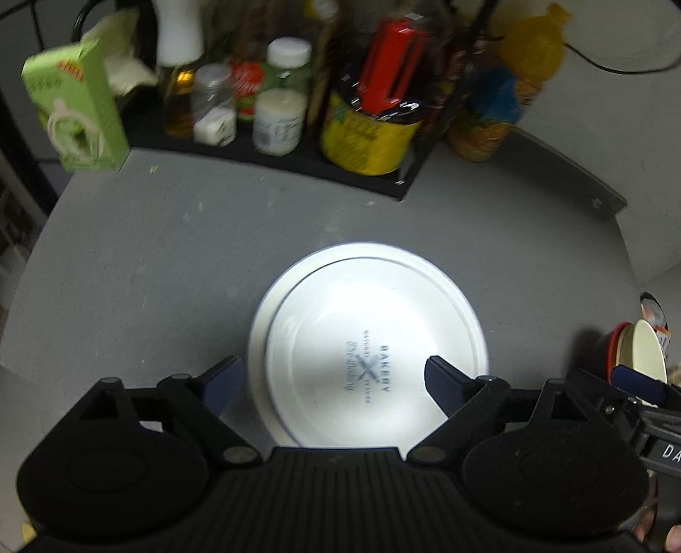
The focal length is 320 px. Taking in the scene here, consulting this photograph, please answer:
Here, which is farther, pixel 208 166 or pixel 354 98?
pixel 208 166

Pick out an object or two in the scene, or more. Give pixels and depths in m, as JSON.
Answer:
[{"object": "stacked white plates", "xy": [368, 341], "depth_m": 0.283}]

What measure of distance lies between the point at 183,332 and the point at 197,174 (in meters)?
0.176

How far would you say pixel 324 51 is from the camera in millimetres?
258

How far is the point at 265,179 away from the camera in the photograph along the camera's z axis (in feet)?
1.110

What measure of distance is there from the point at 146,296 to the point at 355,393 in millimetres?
208

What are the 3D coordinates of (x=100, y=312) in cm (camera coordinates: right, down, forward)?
(-22.4, 3.3, 24.0)

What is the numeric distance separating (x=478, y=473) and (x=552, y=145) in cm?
61.3

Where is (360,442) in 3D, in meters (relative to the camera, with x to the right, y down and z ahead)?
(0.017, 0.136, 0.241)

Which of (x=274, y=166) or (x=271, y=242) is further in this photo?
(x=274, y=166)

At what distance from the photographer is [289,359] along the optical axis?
0.239m

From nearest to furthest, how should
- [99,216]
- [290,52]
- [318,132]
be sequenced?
[290,52]
[99,216]
[318,132]

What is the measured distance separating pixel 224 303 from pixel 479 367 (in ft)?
0.767

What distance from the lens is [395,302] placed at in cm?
29.0

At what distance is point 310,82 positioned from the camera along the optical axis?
28.9 centimetres

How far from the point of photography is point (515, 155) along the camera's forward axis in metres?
0.485

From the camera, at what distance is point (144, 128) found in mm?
316

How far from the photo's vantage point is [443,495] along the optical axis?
0.152ft
